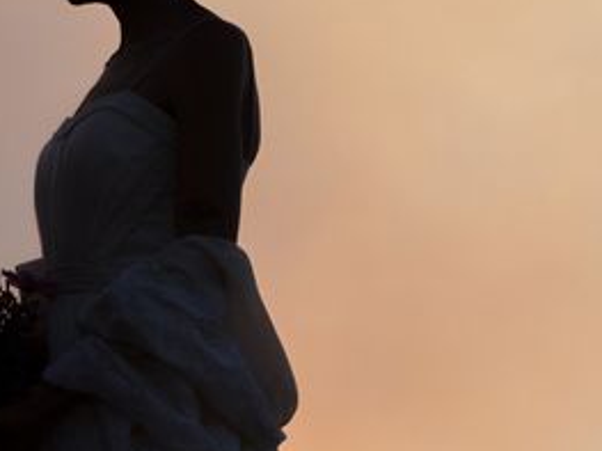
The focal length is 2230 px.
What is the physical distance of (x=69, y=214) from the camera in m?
5.39

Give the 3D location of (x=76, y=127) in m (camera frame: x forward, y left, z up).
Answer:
(5.48, 0.55, 0.24)

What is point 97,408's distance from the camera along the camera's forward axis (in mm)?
5196

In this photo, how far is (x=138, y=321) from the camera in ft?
16.8

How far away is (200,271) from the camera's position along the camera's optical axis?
524 cm

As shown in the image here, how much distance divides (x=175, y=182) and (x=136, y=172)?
0.10 meters

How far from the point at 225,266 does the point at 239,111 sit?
1.32 feet

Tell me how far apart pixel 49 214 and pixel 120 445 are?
2.22ft

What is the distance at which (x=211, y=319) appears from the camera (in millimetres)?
5225

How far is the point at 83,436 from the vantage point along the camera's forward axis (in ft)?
17.0

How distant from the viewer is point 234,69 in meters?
5.41

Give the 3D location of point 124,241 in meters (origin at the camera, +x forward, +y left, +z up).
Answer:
(5.34, 0.42, -0.04)

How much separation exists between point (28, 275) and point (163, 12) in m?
0.80

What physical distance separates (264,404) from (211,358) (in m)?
0.20

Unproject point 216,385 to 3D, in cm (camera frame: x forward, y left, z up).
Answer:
(519, 20, -37)

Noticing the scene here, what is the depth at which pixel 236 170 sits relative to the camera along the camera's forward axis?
17.6ft

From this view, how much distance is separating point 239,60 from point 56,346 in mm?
826

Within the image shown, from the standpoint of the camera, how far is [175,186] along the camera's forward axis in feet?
17.5
